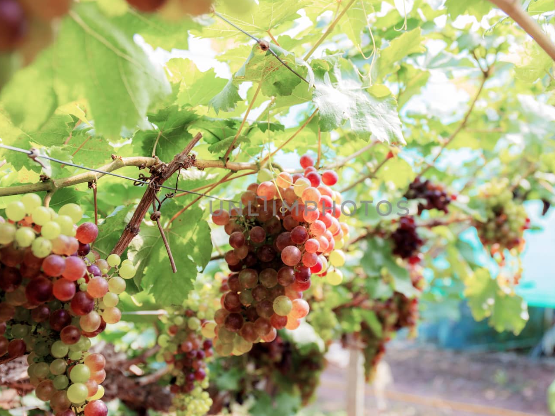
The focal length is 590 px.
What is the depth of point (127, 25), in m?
0.38
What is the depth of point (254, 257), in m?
0.57
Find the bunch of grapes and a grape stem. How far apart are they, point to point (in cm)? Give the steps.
Bunch of grapes: at (277, 255), depth ≈ 56.7 cm
Grape stem: at (151, 193), depth ≈ 53.5 cm
Difference in the image plane ≈ 12.6 cm
Depth difference = 56.7 − 53.5 = 3.2 cm
Total distance = √(difference in the image plane² + depth difference²) = √(12.6² + 3.2²) = 13.0 cm
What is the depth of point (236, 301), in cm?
57.3
